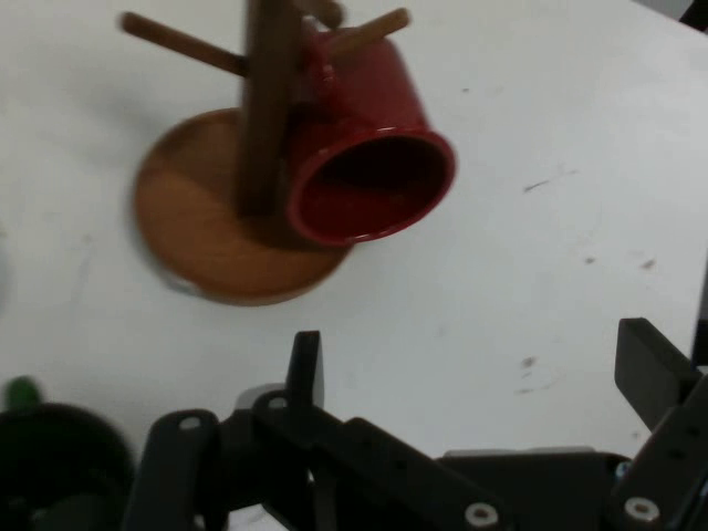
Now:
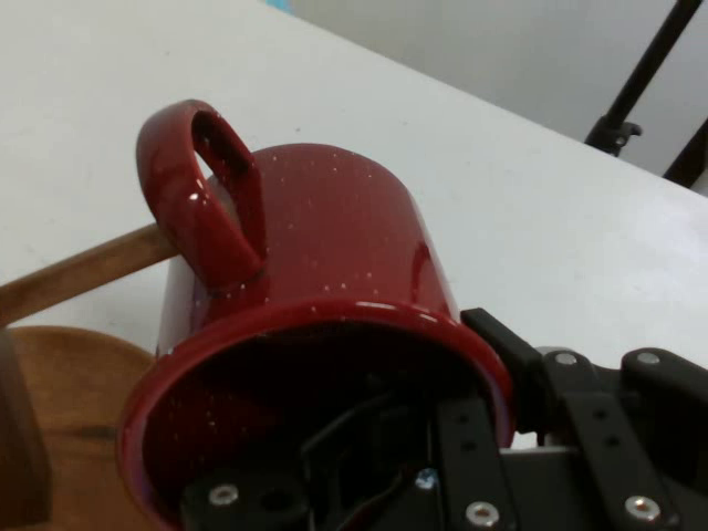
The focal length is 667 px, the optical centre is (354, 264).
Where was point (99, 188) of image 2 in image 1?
hidden
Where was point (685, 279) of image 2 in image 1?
[669, 91]
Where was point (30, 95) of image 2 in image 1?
out of view
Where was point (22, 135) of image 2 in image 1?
out of view
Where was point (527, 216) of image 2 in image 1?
[554, 43]
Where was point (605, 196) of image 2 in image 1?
[615, 28]
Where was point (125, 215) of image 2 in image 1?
hidden
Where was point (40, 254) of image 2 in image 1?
hidden
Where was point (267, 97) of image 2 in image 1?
out of view
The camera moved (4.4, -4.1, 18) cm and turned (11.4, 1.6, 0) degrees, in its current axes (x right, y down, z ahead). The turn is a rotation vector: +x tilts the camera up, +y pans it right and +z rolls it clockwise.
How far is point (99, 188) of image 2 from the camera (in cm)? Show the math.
In image 1: hidden, so can't triangulate
Depth by eye ≈ 36.9 cm
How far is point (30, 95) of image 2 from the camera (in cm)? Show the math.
In image 1: out of view, so can't triangulate
Depth by eye ≈ 40.0 cm
